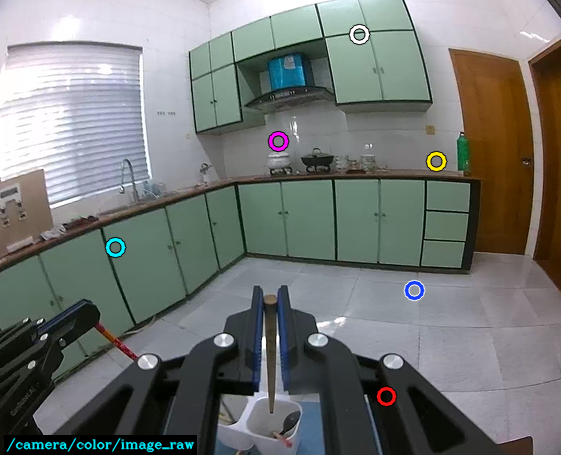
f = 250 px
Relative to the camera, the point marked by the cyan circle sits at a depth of 121 centimetres.
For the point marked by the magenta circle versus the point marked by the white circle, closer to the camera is the point marked by the white circle.
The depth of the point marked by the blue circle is 152 centimetres.
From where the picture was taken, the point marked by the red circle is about 6 centimetres away.
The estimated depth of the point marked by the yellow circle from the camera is 185 centimetres.
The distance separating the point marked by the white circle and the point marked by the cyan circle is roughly 233 centimetres.
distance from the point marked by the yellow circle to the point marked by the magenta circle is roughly 162 centimetres
